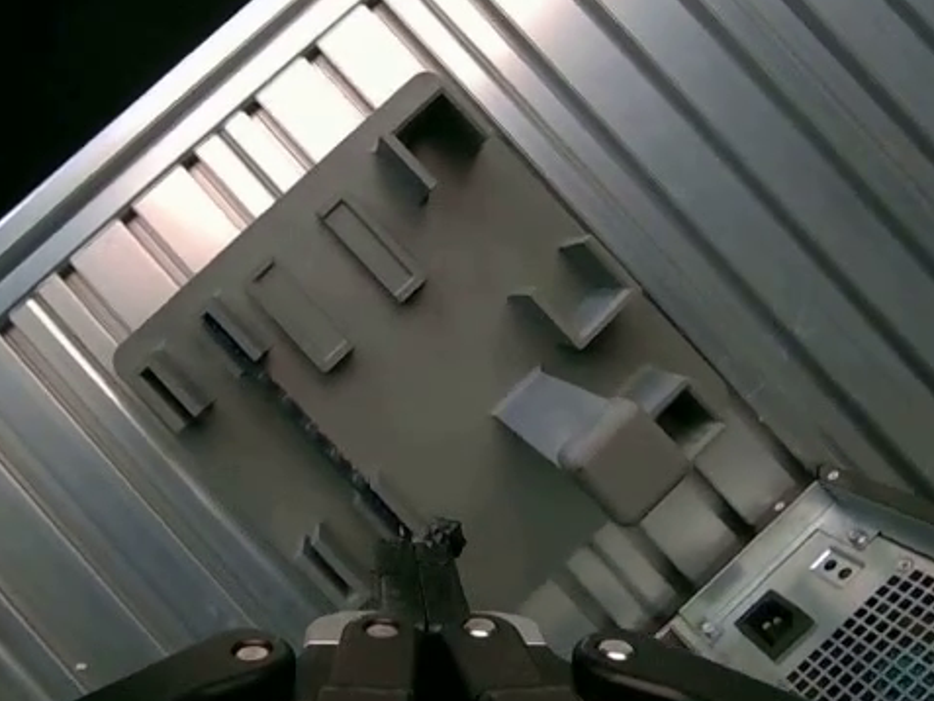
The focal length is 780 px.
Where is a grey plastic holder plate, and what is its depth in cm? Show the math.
Position in the image: (337, 359)
Endpoints: (266, 214), (572, 550)
Size in the image = √((572 − 266)² + (550 − 214)²) = 454 px
Real size ≈ 21.6 cm
Depth = focal length × real size ÷ size in the image = 780 × 21.6 ÷ 454 = 37.1 cm
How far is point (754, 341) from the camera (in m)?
0.378
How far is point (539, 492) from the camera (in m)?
0.367
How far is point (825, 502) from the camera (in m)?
0.362
